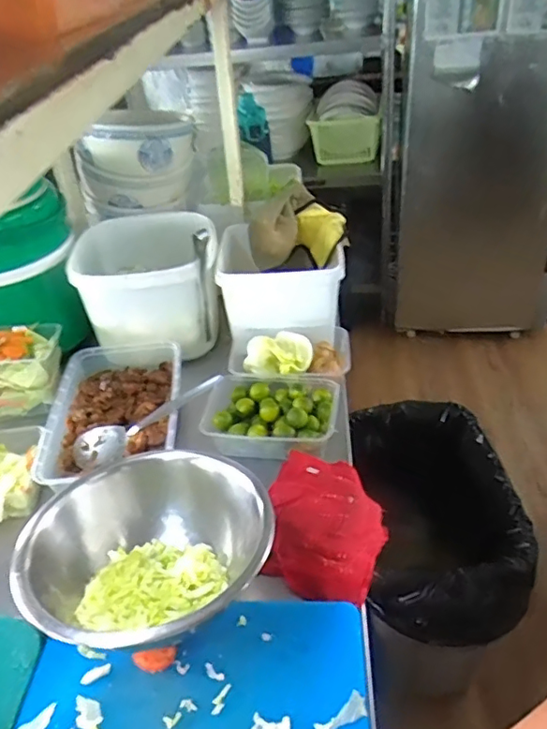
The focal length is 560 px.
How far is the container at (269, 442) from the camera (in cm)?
75.5
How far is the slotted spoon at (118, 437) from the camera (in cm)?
71.2
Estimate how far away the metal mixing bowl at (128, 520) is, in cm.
54.4
